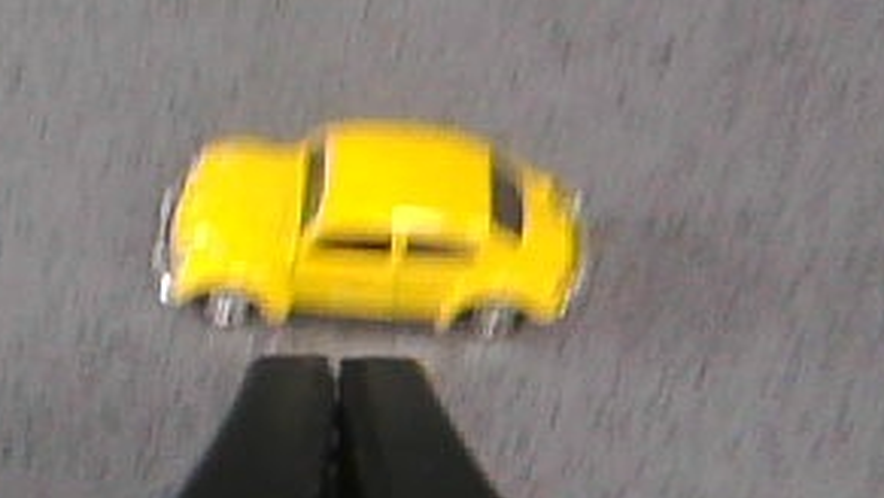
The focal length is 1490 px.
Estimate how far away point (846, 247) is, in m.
0.412
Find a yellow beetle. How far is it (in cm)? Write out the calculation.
Location: (366, 217)
Endpoints: (163, 218), (582, 233)
Size in pixels = sqrt((582 - 163)^2 + (233 - 218)^2) = 419 px
Actual size ≈ 11.1 cm
Distance = focal length * actual size / size in pixels = 1490 * 11.1 / 419 = 39.5 cm
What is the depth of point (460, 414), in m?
0.375
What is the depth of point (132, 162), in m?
0.429
